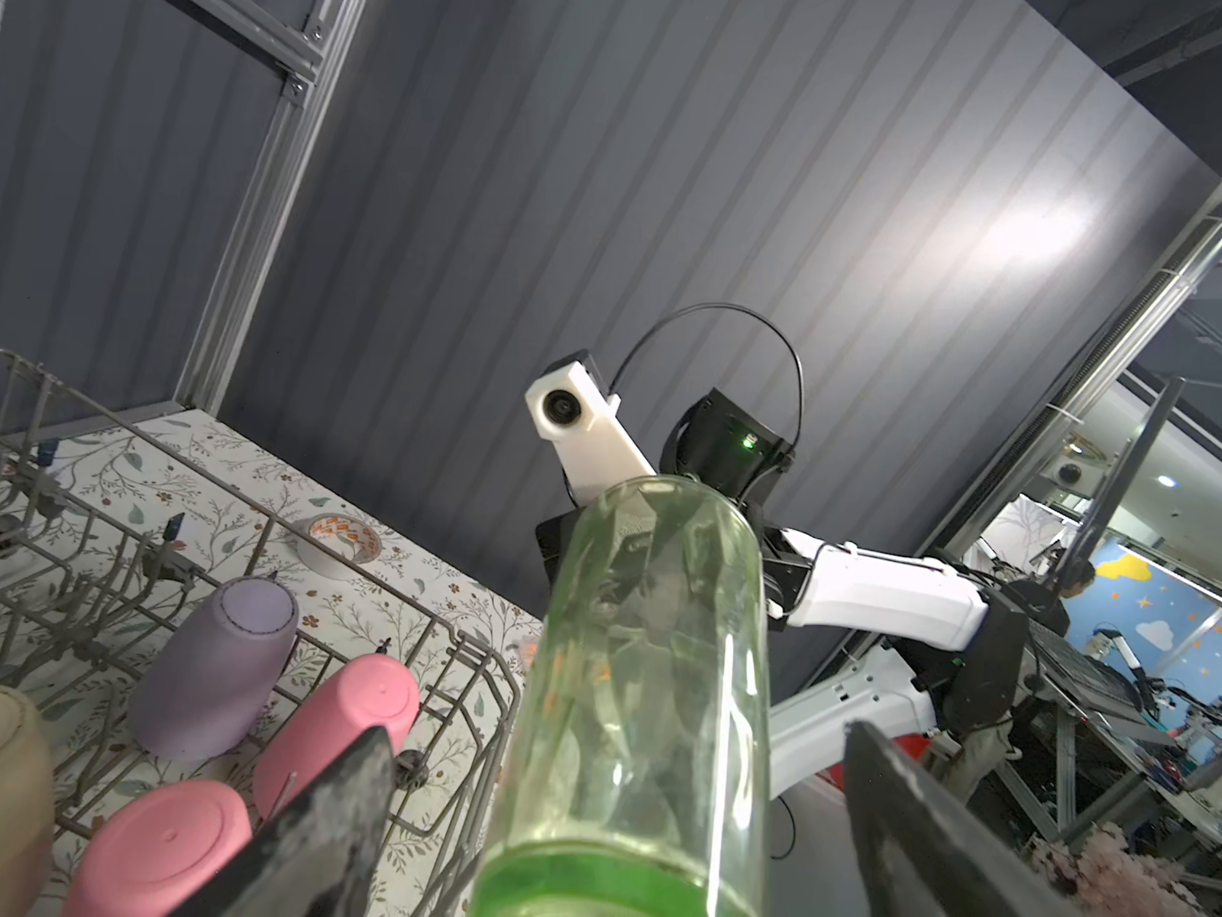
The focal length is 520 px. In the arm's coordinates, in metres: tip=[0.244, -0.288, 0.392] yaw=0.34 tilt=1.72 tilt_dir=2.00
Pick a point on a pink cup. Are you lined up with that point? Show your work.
Pink cup: at (370, 695)
Spot straight below the gripper: (549, 854)
Error right in the image: about -0.061 m
Error up in the image: about 0.215 m
Image right, in the arm's axes = (cos(yaw), sin(yaw)) = (cos(0.34), sin(0.34)) = (0.943, 0.333)
Image up, in the arm's axes = (-sin(yaw), cos(yaw)) = (-0.333, 0.943)
Move = error right * image right + error up * image up = -0.061 * (0.943, 0.333) + 0.215 * (-0.333, 0.943) = (-0.129, 0.182) m
Target = tip + move = (0.244, -0.288) + (-0.129, 0.182) = (0.115, -0.106) m
Length of the move = sqrt((-0.129)^2 + 0.182^2) = 0.223 m
Lined up (within 0.02 m)? 0.223 >= 0.02, so no
